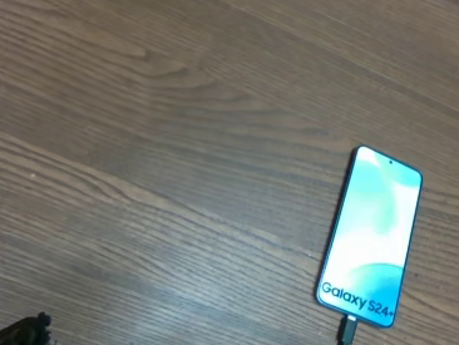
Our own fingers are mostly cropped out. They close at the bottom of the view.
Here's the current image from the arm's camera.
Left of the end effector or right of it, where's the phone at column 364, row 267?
Right

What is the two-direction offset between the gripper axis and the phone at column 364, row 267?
Right: 10.1 cm; down: 14.0 cm

